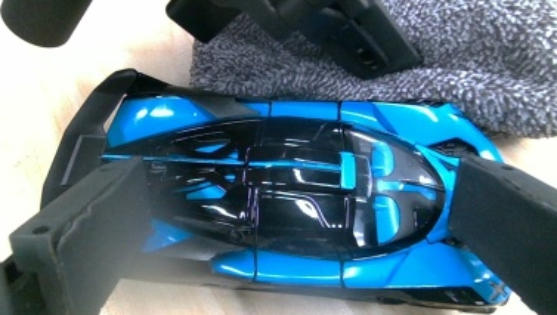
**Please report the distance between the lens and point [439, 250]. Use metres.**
0.094 metres

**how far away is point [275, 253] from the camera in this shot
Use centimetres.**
9.3 centimetres

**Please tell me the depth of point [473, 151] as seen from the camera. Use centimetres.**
11.0 centimetres

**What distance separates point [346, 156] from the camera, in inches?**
3.7 inches

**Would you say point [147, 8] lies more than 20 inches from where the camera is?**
nope

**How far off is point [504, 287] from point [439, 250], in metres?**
0.017 metres

